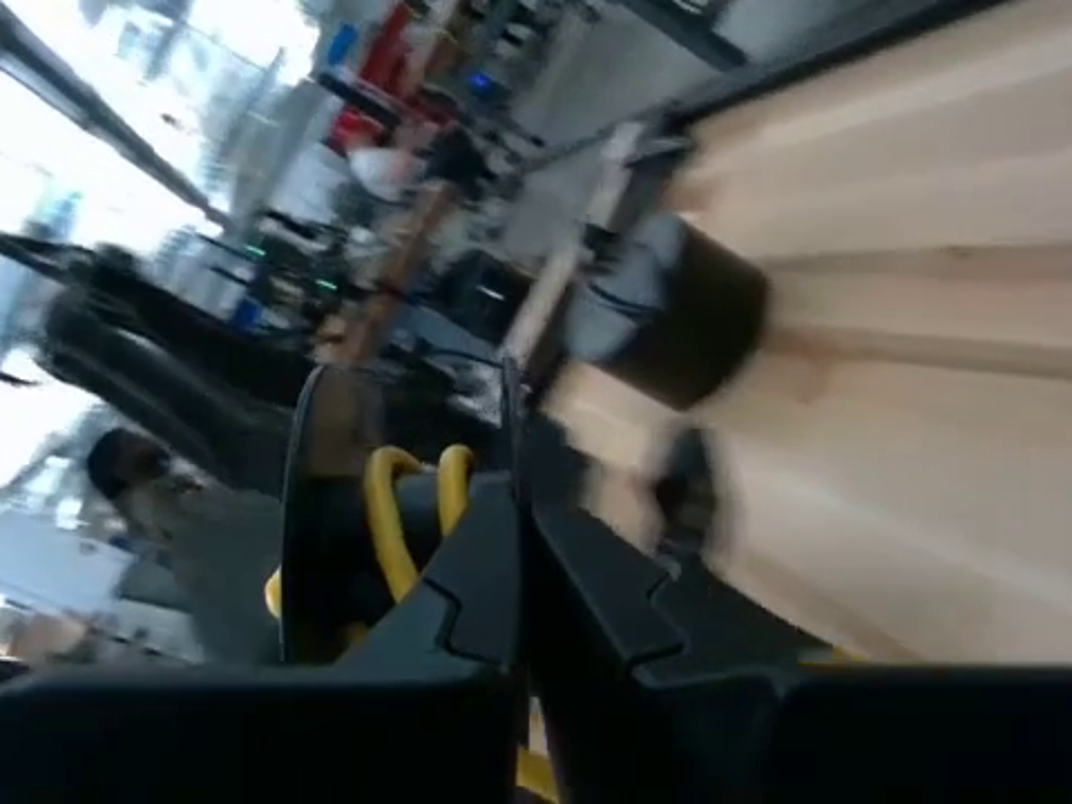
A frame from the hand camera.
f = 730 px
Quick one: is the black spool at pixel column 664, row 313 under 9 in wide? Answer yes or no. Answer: Yes
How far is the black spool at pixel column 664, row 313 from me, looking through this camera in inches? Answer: 16.0 in
